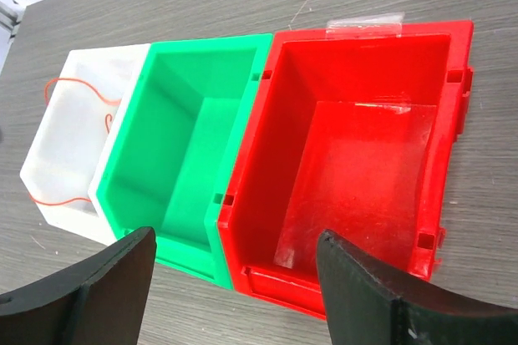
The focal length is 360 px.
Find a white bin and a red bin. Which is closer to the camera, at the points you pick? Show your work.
White bin: at (71, 134), depth ≈ 38.3 cm
Red bin: at (356, 125), depth ≈ 28.6 cm
Compare the depths: 28.6 < 38.3
Closer: red bin
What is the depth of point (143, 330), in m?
0.328
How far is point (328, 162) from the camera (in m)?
0.287
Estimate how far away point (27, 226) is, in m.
0.456
